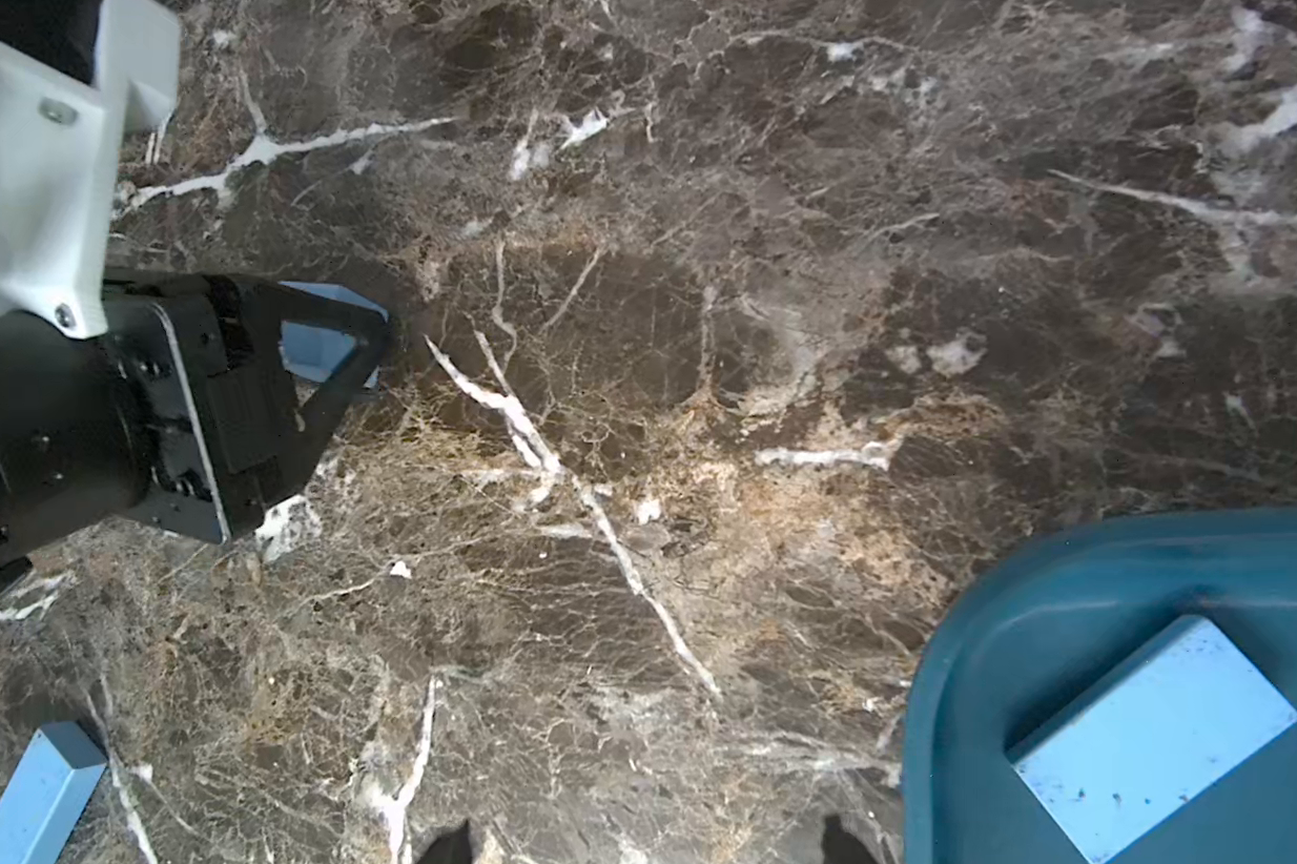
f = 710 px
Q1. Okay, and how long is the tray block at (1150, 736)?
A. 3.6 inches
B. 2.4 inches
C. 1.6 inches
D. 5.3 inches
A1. B

